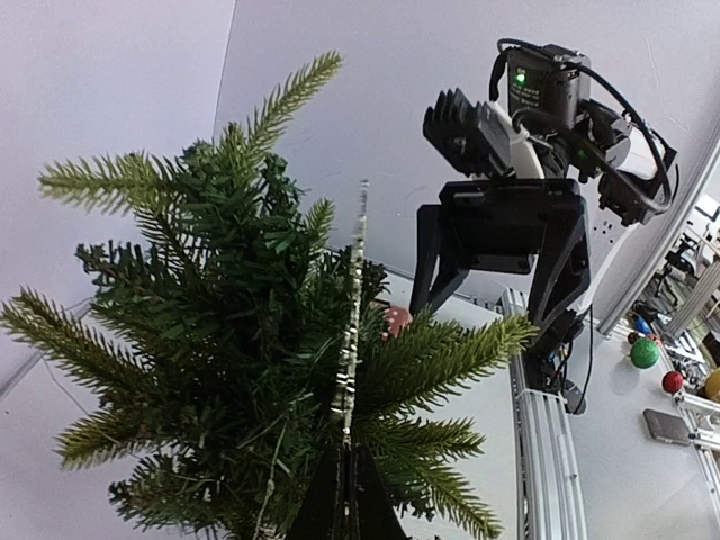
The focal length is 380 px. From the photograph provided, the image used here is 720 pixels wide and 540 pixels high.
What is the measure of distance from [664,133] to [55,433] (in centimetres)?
114.2

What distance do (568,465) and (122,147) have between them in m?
0.867

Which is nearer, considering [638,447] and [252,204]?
[252,204]

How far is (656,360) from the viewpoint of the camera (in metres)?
0.705

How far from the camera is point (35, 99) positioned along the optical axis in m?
0.309

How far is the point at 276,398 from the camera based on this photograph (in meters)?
0.133

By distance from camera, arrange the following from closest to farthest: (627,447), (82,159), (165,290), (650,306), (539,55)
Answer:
(165,290), (539,55), (82,159), (627,447), (650,306)

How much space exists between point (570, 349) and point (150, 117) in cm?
85.1

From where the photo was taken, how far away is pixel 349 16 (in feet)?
1.993

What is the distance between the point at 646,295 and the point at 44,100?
4.604m

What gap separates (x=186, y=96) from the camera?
62.5 cm

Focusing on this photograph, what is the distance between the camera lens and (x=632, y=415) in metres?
0.606

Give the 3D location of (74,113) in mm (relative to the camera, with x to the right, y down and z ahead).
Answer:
(-357, -195, 381)

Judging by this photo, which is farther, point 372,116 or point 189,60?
point 372,116

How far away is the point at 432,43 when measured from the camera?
606 millimetres

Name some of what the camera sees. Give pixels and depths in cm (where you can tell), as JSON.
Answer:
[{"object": "small red ornament", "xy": [396, 321]}, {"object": "tree", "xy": [225, 338], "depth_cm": 13.5}, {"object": "sign", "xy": [354, 326]}]

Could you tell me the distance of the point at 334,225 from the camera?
850 millimetres

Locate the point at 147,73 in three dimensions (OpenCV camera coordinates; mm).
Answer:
(-316, -298, 492)
